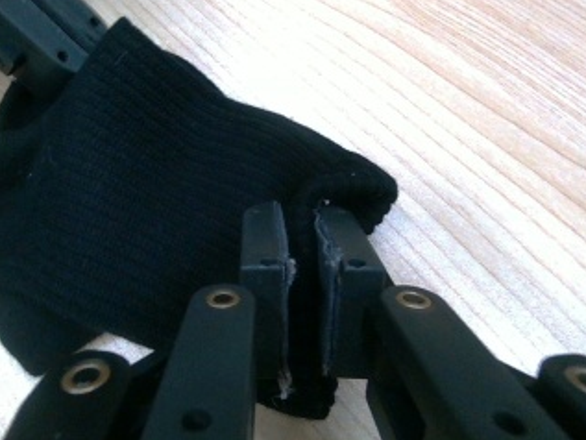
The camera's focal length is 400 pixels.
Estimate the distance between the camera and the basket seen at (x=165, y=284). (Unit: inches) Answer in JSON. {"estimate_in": null}
Locate the sock and estimate the distance from the camera (inches). Answer in JSON. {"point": [121, 200], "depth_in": 3.6}
